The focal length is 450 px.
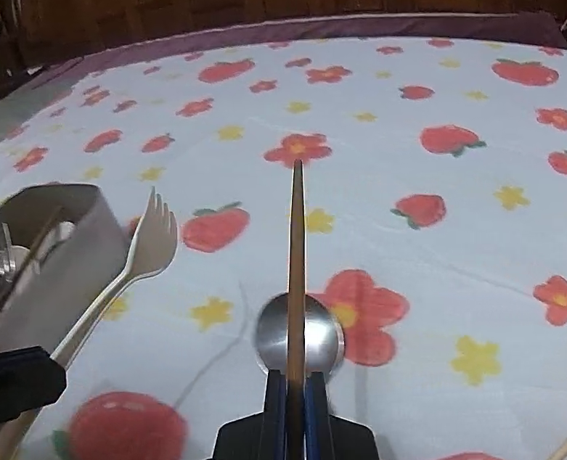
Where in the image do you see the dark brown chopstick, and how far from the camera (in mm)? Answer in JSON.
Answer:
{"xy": [295, 252], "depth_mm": 156}

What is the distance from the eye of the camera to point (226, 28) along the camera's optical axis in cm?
126.9

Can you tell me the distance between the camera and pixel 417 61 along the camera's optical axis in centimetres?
49.0

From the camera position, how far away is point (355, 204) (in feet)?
0.99

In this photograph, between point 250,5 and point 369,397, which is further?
point 250,5

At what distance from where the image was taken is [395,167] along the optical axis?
1.079 ft

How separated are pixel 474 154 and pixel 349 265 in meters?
0.15

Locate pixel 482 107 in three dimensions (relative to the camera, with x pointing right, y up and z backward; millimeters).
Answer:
(185, 119, -381)

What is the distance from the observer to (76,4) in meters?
1.51

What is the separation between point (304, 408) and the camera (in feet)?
0.34

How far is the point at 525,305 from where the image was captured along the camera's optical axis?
0.21 m

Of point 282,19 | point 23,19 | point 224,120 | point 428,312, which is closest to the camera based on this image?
point 428,312

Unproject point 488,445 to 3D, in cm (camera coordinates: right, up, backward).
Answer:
(8.9, -9.1, -16.1)

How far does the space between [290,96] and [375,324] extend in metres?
0.32

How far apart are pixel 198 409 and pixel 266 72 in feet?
1.46

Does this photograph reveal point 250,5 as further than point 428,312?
Yes

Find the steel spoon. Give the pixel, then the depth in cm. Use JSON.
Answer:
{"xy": [334, 342], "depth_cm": 20.8}

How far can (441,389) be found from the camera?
0.617 ft

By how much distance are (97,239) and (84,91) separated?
0.56 metres
